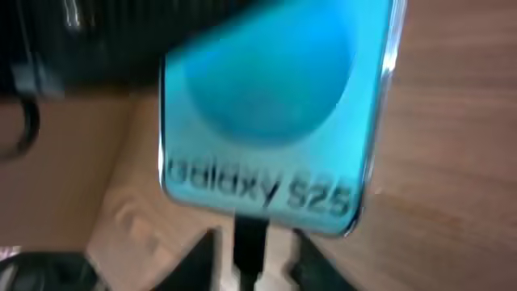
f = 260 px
Input: Work out where to send the fingers, relative to themselves, to reach the phone at <275, 105>. I need it in m.
Output: right: 0.006, up: 0.050, forward: 0.002
